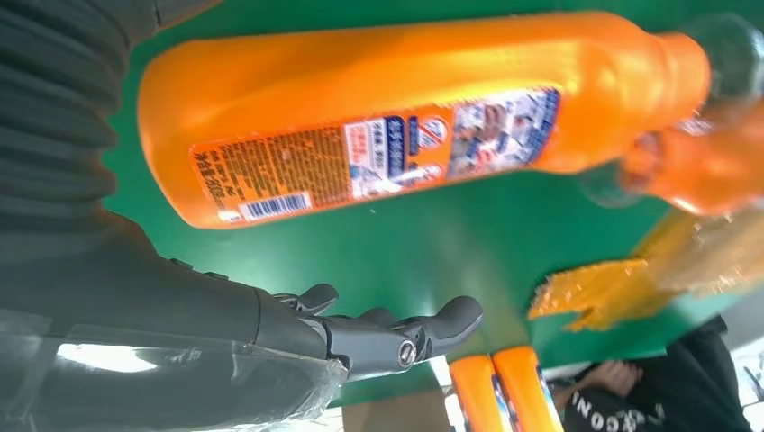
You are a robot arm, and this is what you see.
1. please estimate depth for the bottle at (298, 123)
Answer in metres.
It's about 0.158 metres away.
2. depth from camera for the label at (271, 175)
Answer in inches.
Its depth is about 6.7 inches.
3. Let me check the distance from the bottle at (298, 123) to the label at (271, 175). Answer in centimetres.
That's roughly 2.8 centimetres.
